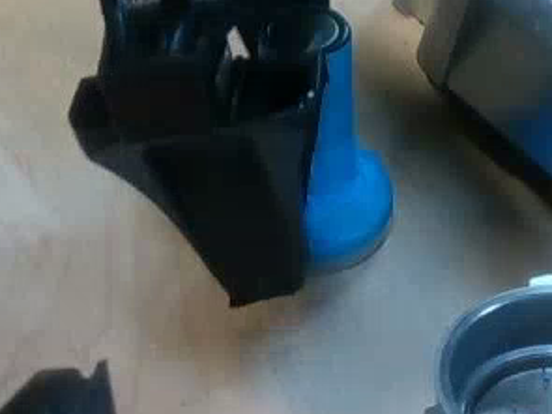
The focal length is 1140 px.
The camera sees point (58,197) at a depth of 0.361 meters.
In this image, the depth of point (412,354) is roughly 0.311 meters.
The camera sees point (450,278) at a depth of 0.332 meters.
